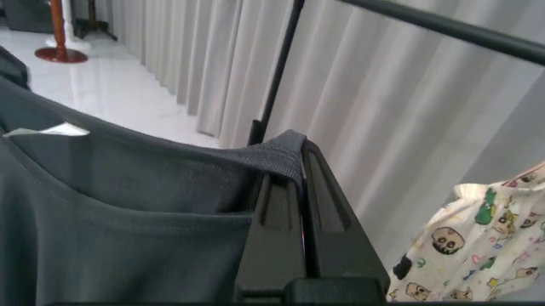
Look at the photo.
Prompt: Camera-to-spot at pixel (480,31) range? I need it in cm. A rough figure will do.
Response: 41

Prompt: Measure the straight-line distance from the spot at pixel (449,56) to the spot at pixel (134,99). I need it in cm. A rough figure will do.
Response: 216

Prompt: The spot at pixel (449,56) is it farther from camera than the spot at pixel (92,103)?
Response: nope

Prompt: Would you say the spot at pixel (482,247) or the spot at pixel (134,99) is farther from the camera?
Response: spot at pixel (134,99)

